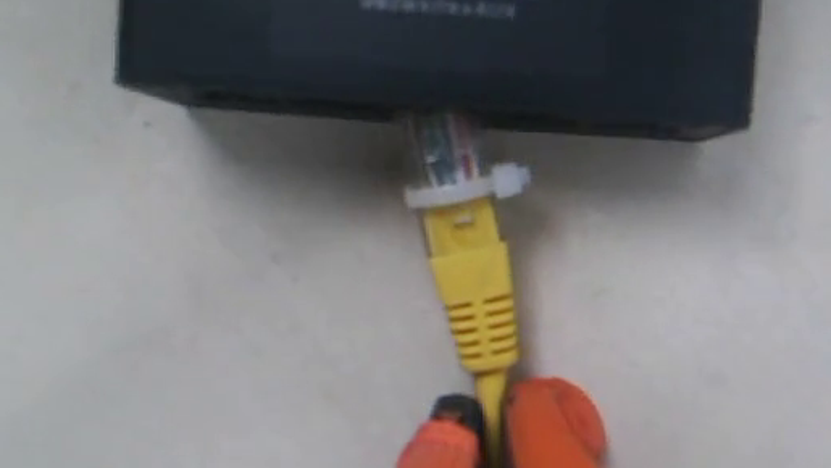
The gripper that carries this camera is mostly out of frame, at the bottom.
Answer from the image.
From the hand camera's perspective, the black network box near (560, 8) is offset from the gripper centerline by 66 millimeters up.
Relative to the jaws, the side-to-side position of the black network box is 8 millimeters right.
